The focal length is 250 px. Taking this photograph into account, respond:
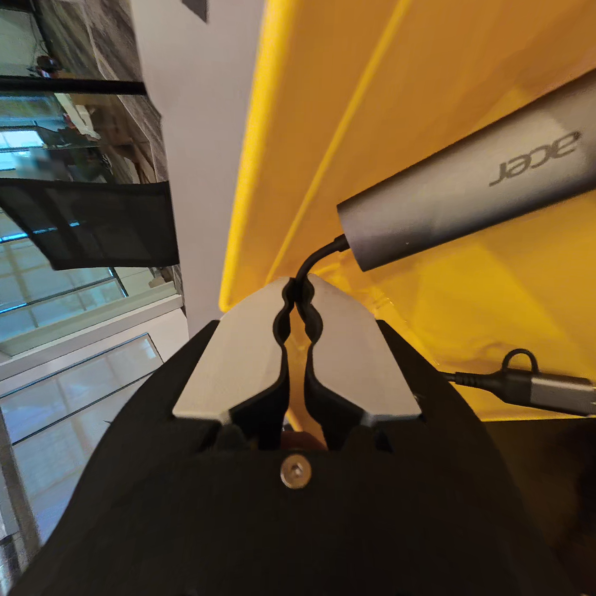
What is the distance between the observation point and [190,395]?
0.068m

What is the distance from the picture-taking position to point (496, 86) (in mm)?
88

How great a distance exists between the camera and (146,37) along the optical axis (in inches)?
11.78

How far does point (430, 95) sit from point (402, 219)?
0.036m

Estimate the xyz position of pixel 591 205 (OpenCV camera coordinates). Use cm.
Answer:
(10.5, -3.3, 9.0)

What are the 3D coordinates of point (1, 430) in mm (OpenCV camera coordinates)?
(-3949, 1758, 3329)

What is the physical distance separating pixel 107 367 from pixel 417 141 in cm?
532.3

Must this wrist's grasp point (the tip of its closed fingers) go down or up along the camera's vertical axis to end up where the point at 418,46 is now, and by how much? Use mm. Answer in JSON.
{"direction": "up", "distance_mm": 48}

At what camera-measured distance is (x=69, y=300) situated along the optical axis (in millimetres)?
4396

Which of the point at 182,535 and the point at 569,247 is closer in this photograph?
the point at 182,535

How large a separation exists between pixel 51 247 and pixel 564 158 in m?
1.167

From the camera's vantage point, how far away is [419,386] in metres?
0.069

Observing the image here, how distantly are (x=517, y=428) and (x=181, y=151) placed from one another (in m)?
0.465

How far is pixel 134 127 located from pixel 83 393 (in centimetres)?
387.0

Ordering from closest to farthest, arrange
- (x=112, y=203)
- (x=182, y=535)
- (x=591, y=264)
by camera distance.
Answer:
(x=182, y=535) → (x=591, y=264) → (x=112, y=203)

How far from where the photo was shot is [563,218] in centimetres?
9.6

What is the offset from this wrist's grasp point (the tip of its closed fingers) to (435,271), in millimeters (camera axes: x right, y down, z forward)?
(79, -5, 0)

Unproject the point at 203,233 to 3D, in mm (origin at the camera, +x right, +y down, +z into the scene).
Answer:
(-163, -111, 432)

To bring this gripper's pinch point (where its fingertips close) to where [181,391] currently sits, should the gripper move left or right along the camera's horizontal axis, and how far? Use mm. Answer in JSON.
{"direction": "left", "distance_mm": 32}

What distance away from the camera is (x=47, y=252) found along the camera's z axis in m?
0.838

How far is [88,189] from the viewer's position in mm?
663

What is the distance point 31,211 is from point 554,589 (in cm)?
104.3

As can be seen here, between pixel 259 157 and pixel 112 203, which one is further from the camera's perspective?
pixel 112 203

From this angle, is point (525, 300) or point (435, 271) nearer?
point (525, 300)

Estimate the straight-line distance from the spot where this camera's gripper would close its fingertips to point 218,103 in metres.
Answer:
0.218

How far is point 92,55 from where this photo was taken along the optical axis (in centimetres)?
282.6

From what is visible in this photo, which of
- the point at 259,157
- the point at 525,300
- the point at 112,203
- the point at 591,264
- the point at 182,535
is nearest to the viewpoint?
the point at 182,535
